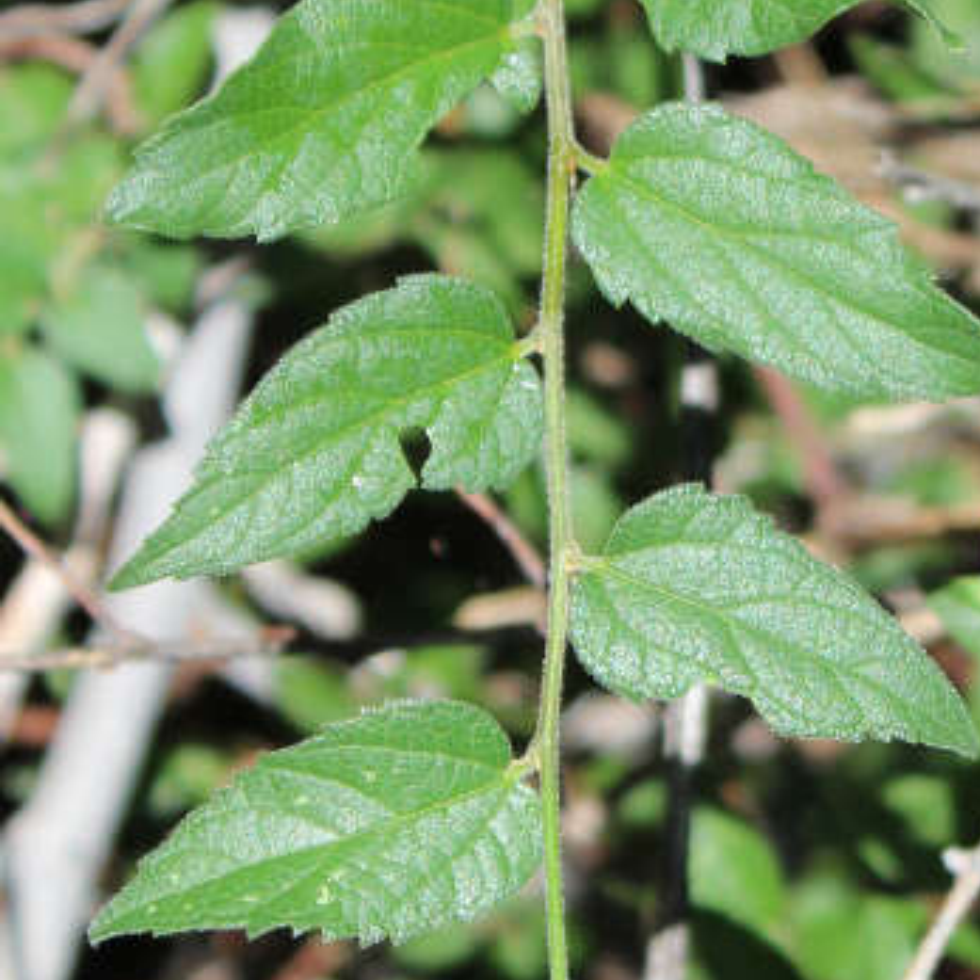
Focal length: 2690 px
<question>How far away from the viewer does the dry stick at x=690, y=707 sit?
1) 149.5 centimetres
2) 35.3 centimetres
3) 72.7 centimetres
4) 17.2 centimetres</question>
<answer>2</answer>
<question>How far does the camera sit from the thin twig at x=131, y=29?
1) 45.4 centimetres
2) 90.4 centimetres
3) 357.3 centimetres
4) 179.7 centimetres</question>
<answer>1</answer>
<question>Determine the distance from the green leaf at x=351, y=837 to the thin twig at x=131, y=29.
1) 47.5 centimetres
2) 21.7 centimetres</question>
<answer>2</answer>
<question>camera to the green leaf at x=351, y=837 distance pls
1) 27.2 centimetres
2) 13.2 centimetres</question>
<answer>1</answer>
